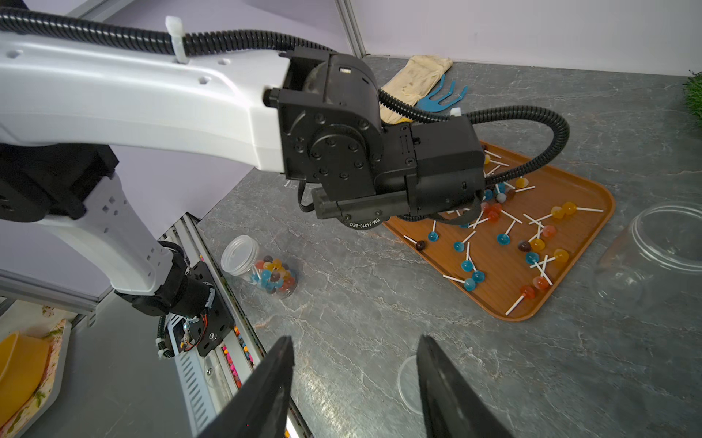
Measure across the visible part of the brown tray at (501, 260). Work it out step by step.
Physical span: about 22.0 cm
Opposite edges: (479, 304), (578, 176)
Span in pixels = sqrt((578 - 479)^2 + (304 - 176)^2) = 162 px
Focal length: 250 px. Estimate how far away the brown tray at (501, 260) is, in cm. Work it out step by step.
Distance from the camera = focal length * physical span / span in pixels = 250 * 22.0 / 162 = 34.0 cm
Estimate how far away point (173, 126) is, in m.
0.133
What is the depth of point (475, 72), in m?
0.555
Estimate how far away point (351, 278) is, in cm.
39.8
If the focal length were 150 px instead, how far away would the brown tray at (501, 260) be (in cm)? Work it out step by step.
Distance from the camera = focal length * physical span / span in pixels = 150 * 22.0 / 162 = 20.4 cm
